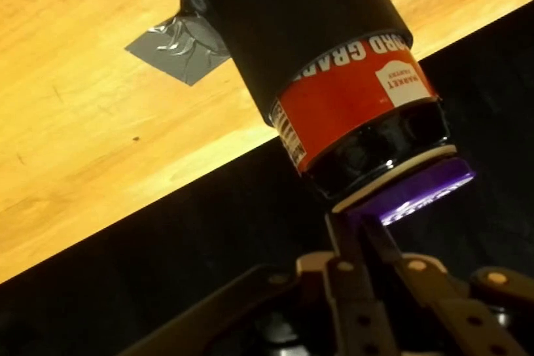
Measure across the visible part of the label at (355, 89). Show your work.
Physical span: about 6.7 cm
Edge pixels: (279, 133), (412, 57)
Apparent span = sqrt((412 - 279)^2 + (133 - 57)^2) = 153 px
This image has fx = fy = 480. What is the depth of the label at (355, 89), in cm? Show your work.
Depth = focal length * physical span / apparent span = 480 * 6.7 / 153 = 21.0 cm
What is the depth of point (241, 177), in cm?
80.2
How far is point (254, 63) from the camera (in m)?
0.219
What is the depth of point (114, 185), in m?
0.414
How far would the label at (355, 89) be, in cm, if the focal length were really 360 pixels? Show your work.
Depth = focal length * physical span / apparent span = 360 * 6.7 / 153 = 15.8 cm
